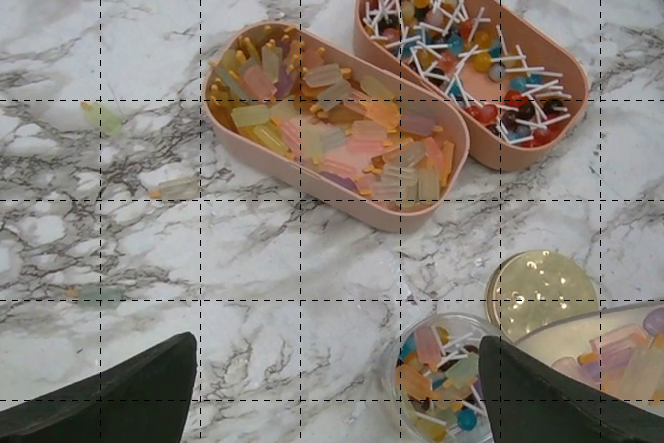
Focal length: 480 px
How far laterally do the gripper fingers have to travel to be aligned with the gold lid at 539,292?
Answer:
142 millimeters right
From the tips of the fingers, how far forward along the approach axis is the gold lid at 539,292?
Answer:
144 millimeters
